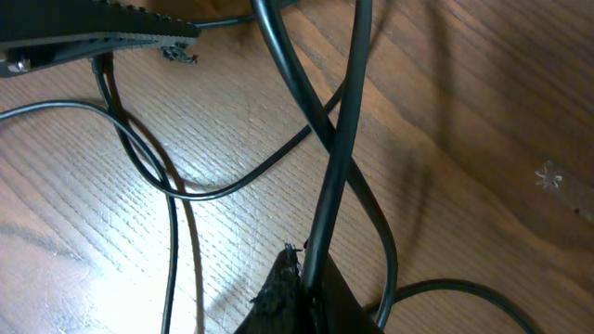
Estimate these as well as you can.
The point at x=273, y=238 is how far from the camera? 19cm
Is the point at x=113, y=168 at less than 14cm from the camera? no
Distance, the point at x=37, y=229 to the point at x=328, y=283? 22cm
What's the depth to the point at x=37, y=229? 20cm
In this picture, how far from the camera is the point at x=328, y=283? 7cm
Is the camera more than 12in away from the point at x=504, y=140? no
